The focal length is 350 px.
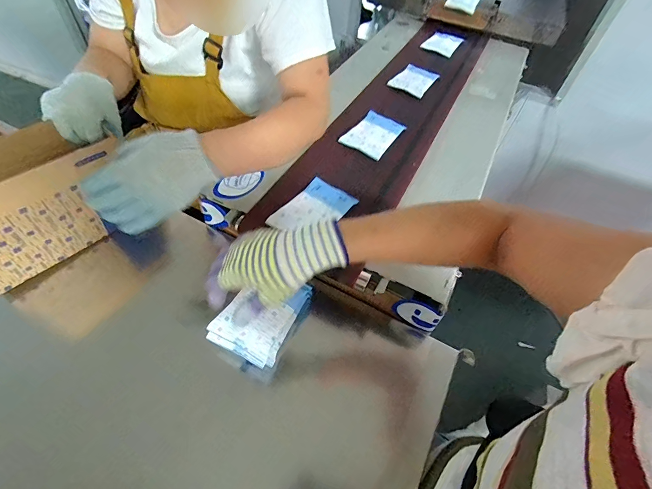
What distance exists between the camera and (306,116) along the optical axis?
50.2cm

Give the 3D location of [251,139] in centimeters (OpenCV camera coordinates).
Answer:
(-10.4, -14.8, 48.9)

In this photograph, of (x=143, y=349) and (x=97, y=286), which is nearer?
(x=97, y=286)

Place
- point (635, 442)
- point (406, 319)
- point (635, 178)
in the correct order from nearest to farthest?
1. point (635, 442)
2. point (406, 319)
3. point (635, 178)

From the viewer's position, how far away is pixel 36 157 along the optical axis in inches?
19.87

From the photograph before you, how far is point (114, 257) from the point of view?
62.2 centimetres

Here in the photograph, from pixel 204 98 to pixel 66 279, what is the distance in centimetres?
39.0

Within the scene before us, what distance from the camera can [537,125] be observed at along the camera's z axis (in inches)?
45.58

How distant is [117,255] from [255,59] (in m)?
0.419

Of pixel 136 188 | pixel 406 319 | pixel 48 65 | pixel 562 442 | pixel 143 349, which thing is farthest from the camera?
pixel 48 65

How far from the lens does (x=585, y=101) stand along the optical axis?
1.139 metres

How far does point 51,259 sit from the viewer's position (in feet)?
1.759

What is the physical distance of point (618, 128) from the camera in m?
1.188

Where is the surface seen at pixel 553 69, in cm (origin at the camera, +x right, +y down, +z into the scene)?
(74.2, -57.0, 113.3)

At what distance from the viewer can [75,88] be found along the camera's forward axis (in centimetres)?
49.4

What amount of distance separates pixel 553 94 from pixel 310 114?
1096mm

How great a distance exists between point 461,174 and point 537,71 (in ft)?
1.324

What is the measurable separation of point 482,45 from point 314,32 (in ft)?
2.448

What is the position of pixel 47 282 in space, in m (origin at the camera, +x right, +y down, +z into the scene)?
(-0.446, 0.062, 0.559)

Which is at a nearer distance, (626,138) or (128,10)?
(128,10)

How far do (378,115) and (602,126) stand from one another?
3.162 feet

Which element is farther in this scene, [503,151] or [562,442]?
[503,151]

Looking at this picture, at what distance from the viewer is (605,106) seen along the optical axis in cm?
112.4
